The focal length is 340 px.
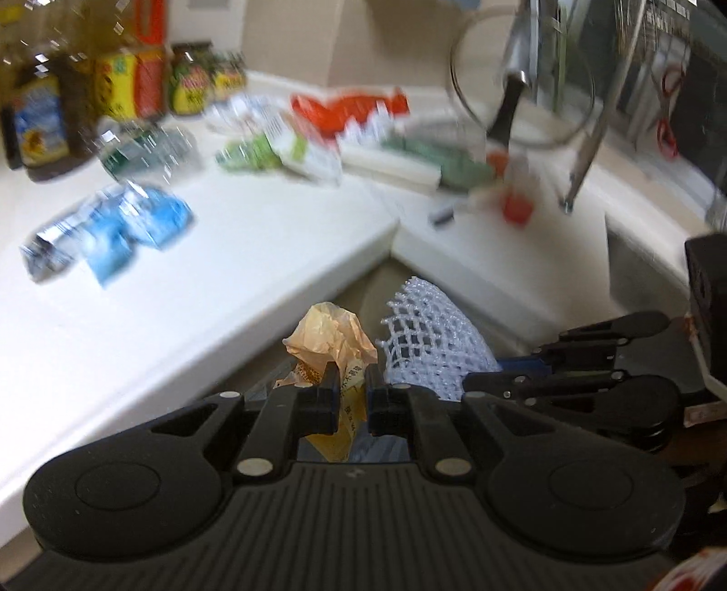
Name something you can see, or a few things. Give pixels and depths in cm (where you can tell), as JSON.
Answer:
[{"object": "blue foil wrapper", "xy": [114, 237], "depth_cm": 18.5}, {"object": "crumpled orange plastic wrapper", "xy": [328, 339], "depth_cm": 14.5}, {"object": "red-white package", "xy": [350, 107], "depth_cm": 39.2}, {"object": "crushed clear bottle", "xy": [150, 152]}, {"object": "white counter", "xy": [255, 237], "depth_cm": 24.7}]

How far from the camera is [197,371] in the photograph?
0.159m

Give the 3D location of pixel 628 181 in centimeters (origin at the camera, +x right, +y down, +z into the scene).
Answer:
(60.6, -23.4, 53.5)

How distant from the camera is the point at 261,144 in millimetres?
293

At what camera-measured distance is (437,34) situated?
50.6 cm

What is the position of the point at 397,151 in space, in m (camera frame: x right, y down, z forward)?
(0.046, -0.147, 0.342)

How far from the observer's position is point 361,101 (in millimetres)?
398

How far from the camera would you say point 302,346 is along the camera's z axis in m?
0.144

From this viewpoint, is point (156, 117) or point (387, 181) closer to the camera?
point (387, 181)

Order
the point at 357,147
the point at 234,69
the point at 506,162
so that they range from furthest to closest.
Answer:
the point at 234,69
the point at 506,162
the point at 357,147

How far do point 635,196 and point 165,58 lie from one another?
0.920 meters

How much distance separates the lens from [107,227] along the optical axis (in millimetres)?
181

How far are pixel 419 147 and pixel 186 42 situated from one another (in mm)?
387

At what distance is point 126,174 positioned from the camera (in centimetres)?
26.7

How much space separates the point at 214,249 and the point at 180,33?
43.9 centimetres

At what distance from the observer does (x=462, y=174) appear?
335 millimetres

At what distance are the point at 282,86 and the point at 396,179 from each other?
26.7 cm
